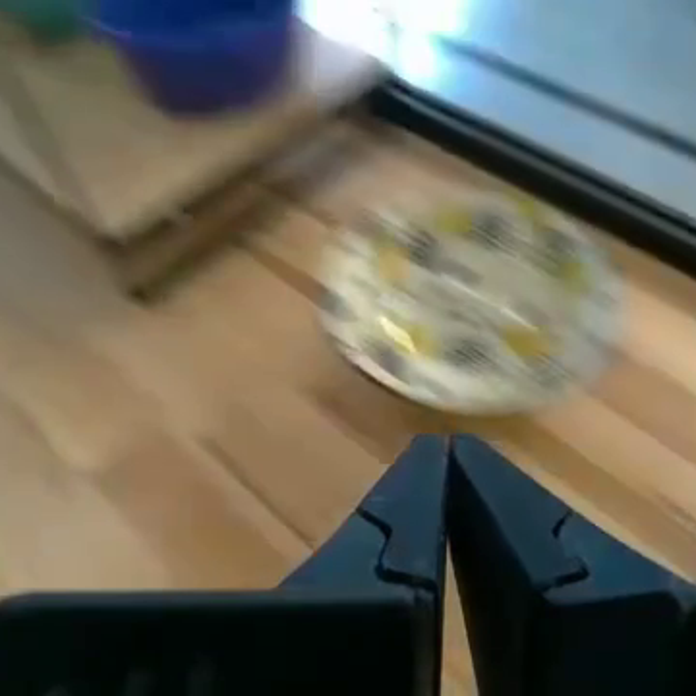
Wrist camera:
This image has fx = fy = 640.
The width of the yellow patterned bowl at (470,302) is 4.8 in.
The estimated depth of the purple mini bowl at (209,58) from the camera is 12.2 in.
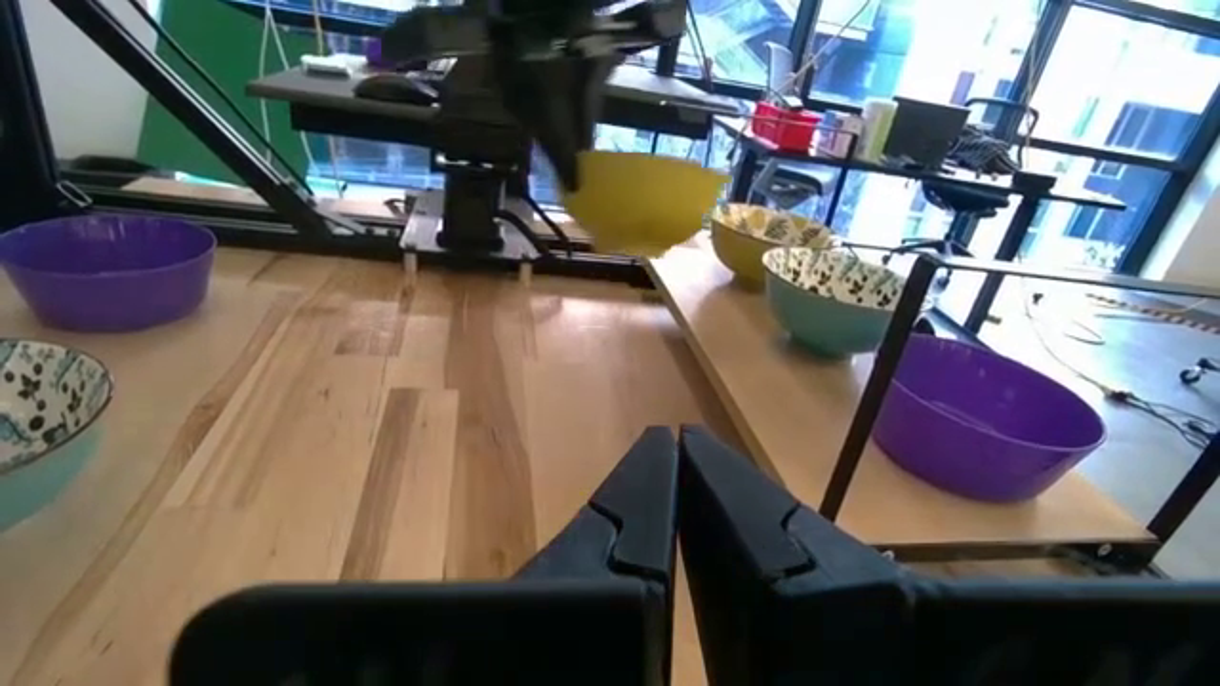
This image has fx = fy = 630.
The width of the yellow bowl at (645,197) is 3.3 in.
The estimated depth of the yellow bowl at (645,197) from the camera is 14.4 in.
